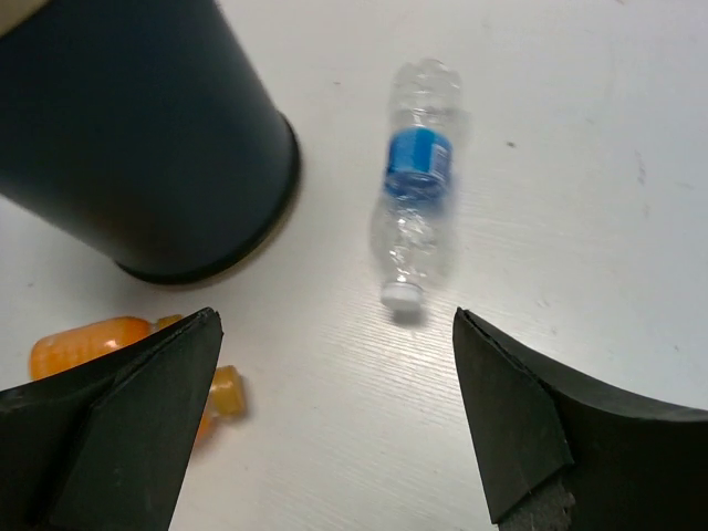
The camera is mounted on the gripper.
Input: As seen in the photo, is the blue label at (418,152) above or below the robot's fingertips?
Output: In the photo, the blue label at (418,152) is above the robot's fingertips.
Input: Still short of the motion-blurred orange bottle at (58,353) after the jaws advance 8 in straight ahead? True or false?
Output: false
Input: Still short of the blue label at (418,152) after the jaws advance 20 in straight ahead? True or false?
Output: false
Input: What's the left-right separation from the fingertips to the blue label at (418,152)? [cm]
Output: Roughly 5.8 cm to the right for the blue label at (418,152).
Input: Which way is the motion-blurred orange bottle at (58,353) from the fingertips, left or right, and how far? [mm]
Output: About 233 mm to the left.
